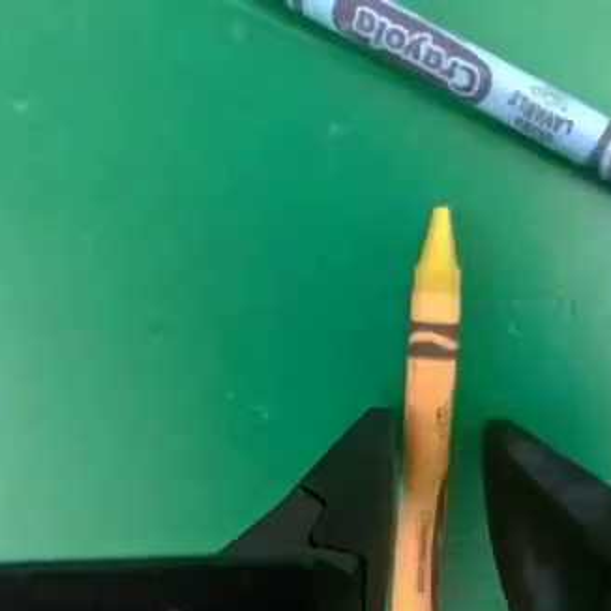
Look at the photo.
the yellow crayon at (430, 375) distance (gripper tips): 0.5 in.
